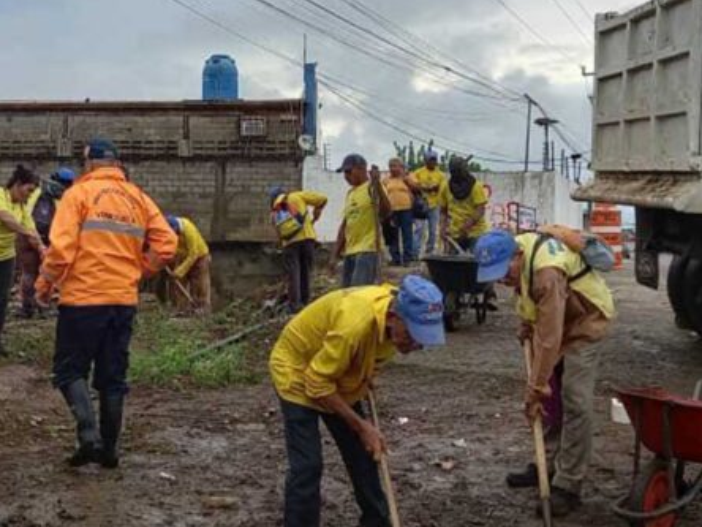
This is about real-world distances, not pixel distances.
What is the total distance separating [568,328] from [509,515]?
38.7 inches

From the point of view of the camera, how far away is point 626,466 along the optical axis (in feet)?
18.5

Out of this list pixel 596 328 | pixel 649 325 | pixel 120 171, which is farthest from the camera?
pixel 649 325

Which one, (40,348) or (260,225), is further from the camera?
(260,225)

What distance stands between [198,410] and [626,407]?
3627 millimetres

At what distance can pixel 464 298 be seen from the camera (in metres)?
10.5

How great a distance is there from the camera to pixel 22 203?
328 inches

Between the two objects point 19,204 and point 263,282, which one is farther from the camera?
point 263,282

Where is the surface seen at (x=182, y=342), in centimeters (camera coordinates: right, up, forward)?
(-162, -76, 916)

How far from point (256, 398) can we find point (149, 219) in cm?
225

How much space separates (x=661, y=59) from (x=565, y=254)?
3.57 metres

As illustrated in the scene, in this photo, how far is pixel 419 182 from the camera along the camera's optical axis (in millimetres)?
14302

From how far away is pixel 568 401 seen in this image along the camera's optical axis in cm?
471

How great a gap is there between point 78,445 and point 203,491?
95 cm

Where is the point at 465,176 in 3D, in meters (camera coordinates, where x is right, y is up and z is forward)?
(1.20, 0.91, 9.95)

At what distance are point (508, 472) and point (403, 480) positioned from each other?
2.09 feet

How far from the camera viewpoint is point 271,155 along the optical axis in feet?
58.2

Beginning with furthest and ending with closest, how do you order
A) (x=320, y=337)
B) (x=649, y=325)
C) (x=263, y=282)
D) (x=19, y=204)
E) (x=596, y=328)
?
(x=263, y=282)
(x=649, y=325)
(x=19, y=204)
(x=596, y=328)
(x=320, y=337)

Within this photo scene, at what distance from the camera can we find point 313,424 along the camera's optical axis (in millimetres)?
3915

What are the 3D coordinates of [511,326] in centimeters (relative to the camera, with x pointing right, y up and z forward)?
(176, -69, 1042)

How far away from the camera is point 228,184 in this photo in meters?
17.8

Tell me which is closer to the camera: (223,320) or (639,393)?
(639,393)

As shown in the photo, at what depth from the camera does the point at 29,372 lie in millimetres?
7809
